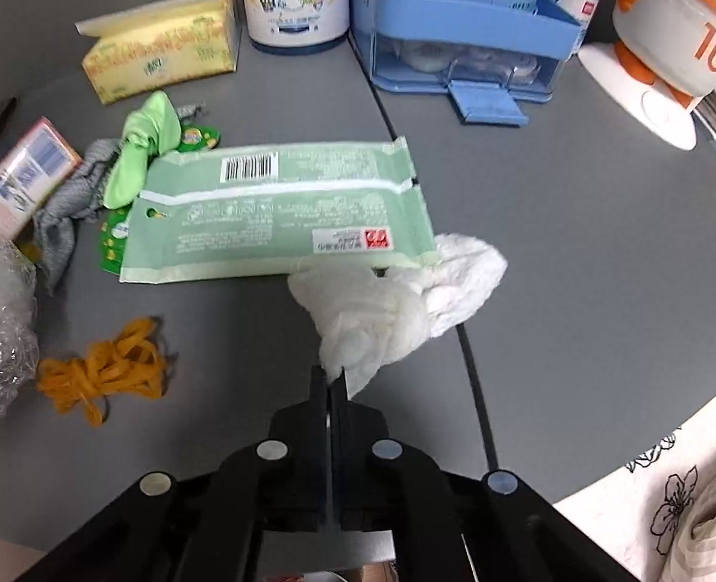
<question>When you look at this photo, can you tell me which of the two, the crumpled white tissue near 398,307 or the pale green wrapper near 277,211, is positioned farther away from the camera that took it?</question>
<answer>The pale green wrapper</answer>
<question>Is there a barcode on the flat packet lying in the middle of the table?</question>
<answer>Yes, there is.</answer>
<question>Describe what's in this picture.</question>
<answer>A black gripper reaches toward a knotted white cloth on a dark grey table, with a pale green packet, an orange bundle, a yellow box, a blue container and other small items around it.</answer>
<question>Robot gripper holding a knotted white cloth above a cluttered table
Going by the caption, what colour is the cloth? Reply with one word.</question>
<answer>White</answer>
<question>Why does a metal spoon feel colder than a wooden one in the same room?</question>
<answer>Metal conducts heat away from your hand faster than wood does.</answer>
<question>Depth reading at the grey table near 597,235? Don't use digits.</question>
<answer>One hundred ninety-five millimetres</answer>
